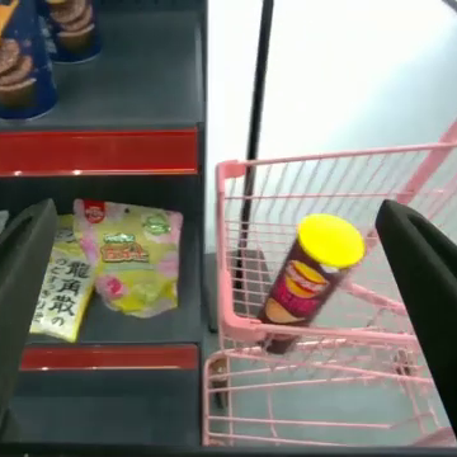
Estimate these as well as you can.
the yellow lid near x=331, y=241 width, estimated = 0.068 m.
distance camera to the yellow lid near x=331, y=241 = 0.427 m.
